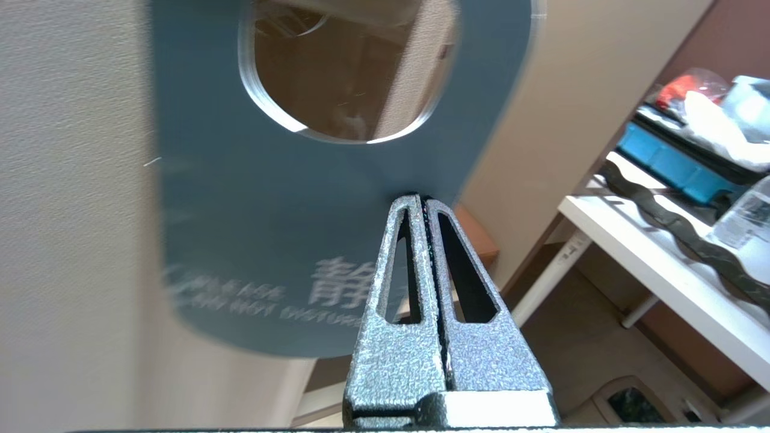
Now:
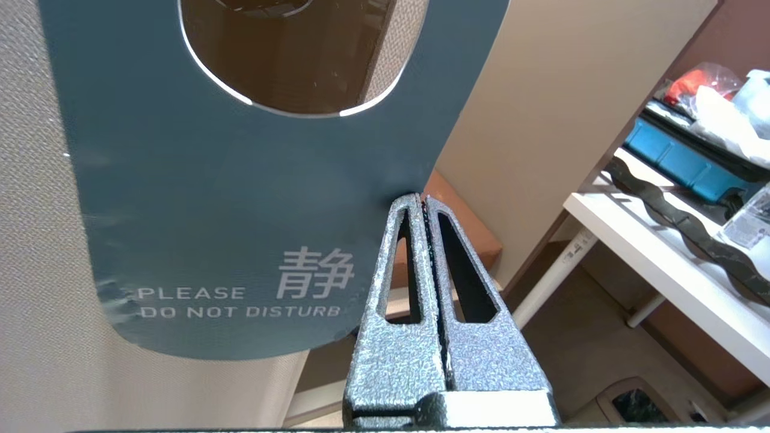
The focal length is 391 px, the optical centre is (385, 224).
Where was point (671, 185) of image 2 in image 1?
[663, 187]
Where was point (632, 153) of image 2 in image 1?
[625, 156]
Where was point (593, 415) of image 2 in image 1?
[590, 413]
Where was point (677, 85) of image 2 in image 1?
[667, 89]
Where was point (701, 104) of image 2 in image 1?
[690, 109]
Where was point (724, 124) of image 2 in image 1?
[713, 128]
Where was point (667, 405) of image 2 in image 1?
[661, 403]
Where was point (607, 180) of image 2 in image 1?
[601, 183]
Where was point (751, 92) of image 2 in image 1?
[738, 97]
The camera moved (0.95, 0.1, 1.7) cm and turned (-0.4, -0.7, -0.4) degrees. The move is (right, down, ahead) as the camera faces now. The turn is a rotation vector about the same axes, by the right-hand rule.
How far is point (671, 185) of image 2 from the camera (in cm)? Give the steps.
Match in image 1: (663, 187)
Lens distortion: small
With the camera's turn undone = (663, 187) rotated by (0.4, 0.7, 0.4) degrees = (671, 186)
Shift in y = 186 - 185 = 1 px, too small to triangulate
Depth by eye ≈ 98.8 cm
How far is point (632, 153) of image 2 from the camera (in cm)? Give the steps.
Match in image 1: (625, 156)
Lens distortion: small
With the camera's turn undone = (625, 156) rotated by (0.4, 0.7, 0.4) degrees = (632, 154)
Shift in y = 154 - 153 = 1 px, too small to triangulate
Depth by eye ≈ 109.8 cm
